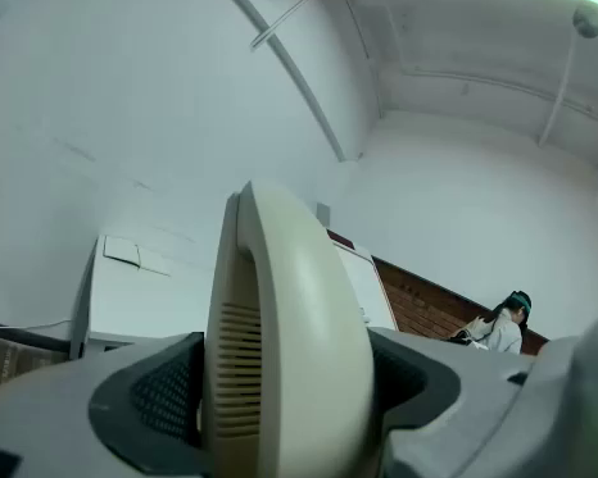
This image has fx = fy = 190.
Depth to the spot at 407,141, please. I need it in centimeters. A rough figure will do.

179 cm

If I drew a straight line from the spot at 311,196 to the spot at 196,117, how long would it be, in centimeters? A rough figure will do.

112 cm

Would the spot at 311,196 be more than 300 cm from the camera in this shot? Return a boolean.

False

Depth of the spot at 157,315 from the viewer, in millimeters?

489 mm

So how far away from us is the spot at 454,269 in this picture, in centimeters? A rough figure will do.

132 cm

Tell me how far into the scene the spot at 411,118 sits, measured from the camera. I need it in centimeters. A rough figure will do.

186 cm

